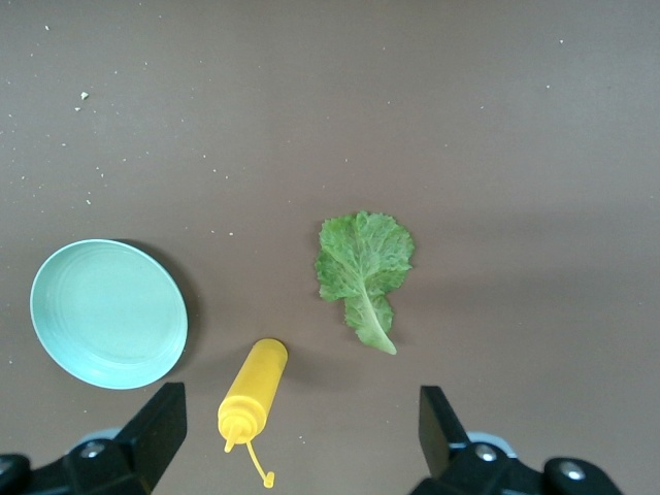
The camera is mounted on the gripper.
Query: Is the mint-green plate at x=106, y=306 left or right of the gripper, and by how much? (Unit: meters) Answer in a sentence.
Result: The arm's lateral step to align the jaws with the mint-green plate at x=106, y=306 is 0.276 m left.
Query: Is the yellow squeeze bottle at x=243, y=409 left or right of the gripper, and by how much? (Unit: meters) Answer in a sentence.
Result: The arm's lateral step to align the jaws with the yellow squeeze bottle at x=243, y=409 is 0.070 m left.
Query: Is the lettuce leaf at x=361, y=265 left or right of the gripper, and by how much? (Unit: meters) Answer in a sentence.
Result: The arm's lateral step to align the jaws with the lettuce leaf at x=361, y=265 is 0.047 m right.
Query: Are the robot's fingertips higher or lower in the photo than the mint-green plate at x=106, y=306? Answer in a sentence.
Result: The robot's fingertips are lower in the photo.
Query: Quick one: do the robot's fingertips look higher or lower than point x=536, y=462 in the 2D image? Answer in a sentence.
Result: The robot's fingertips are higher in the 2D image.
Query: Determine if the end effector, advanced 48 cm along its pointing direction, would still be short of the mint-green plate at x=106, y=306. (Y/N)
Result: N
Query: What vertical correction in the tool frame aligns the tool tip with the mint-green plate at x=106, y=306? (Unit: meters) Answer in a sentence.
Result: In the gripper frame, the vertical correction needed to align with the mint-green plate at x=106, y=306 is 0.054 m down.
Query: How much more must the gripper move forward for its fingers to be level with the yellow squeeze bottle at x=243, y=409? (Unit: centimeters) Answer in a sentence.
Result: In the pointing direction, the distance still to close between the jaws and the yellow squeeze bottle at x=243, y=409 is 19.3 cm.
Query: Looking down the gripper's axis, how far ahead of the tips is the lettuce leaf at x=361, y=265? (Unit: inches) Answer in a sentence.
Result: The axial distance from the jaws to the lettuce leaf at x=361, y=265 is 11.9 in.
